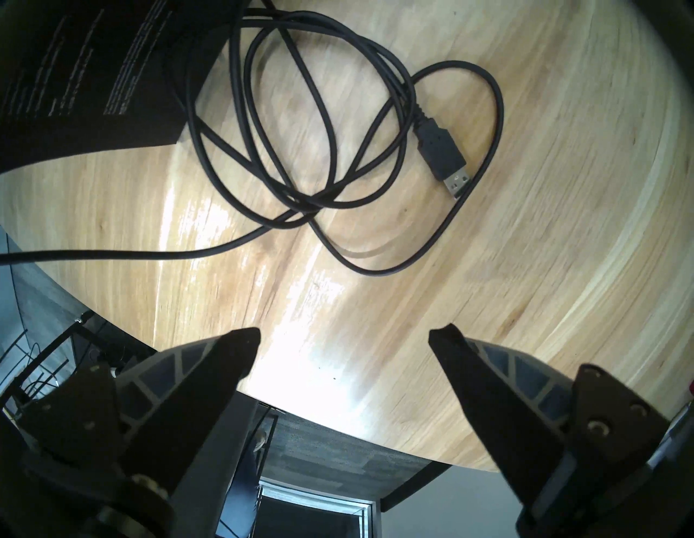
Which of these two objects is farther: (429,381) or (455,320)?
(429,381)

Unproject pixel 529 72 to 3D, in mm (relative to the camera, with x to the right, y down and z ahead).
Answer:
(92, -93, 108)

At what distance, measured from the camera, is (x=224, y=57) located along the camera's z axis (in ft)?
0.365

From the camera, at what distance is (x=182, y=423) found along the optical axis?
62 millimetres

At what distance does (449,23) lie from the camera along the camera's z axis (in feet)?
0.336

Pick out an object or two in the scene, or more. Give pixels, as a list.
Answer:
- cable [338,158]

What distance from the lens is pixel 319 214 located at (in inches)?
5.56

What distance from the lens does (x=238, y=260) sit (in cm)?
15.3

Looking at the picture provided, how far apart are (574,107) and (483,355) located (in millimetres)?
140

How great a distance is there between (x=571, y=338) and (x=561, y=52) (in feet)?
0.616

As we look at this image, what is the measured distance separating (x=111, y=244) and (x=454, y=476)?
5.887 ft

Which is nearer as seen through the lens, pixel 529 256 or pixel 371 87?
pixel 371 87

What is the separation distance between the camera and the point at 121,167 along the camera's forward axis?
0.133 m

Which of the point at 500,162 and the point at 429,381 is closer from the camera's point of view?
the point at 500,162

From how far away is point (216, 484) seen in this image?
0.298m

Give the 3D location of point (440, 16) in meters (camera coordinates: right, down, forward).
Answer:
(0.045, -0.113, 0.101)

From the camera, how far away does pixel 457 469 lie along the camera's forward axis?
126.0cm

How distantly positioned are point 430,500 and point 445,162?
192.7cm
